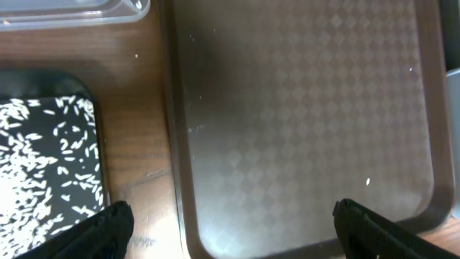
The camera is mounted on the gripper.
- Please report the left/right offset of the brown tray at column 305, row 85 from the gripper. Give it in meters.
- 0.07 meters to the right
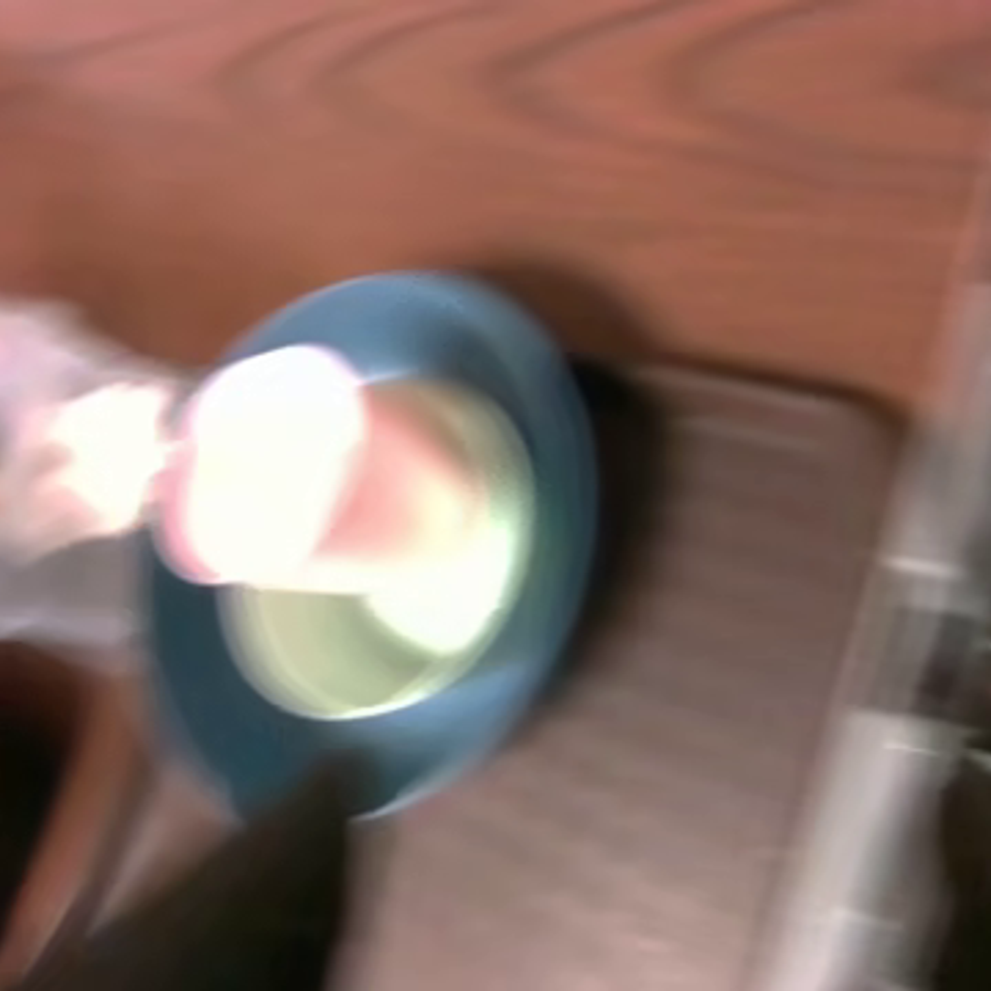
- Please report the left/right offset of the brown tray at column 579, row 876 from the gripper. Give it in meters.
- 0.02 meters to the left
